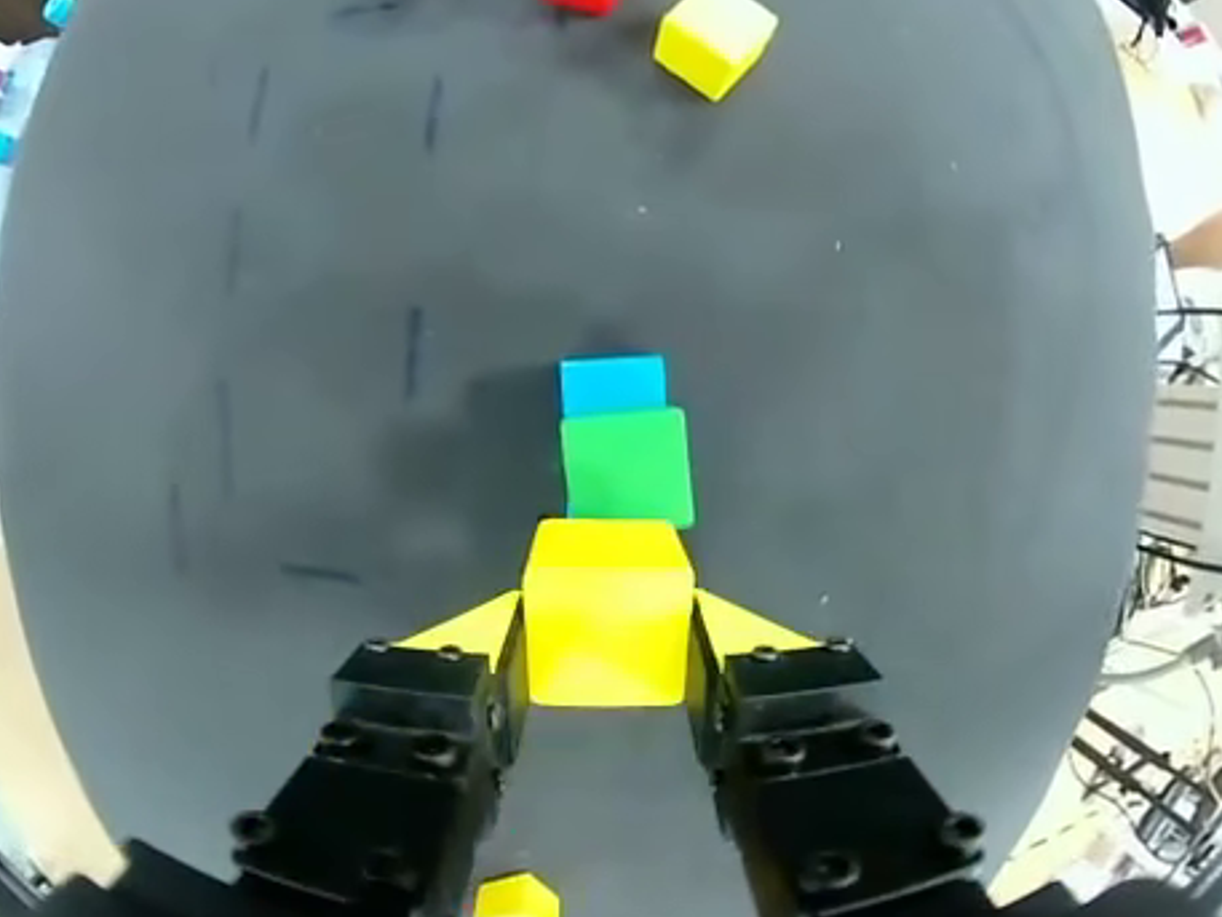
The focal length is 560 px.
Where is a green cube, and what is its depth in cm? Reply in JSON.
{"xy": [624, 461], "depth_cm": 13.4}
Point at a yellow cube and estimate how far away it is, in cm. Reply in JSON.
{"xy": [720, 28], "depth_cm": 16.1}
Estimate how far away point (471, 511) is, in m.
0.194
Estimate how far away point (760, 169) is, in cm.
19.4
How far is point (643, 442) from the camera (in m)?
0.134
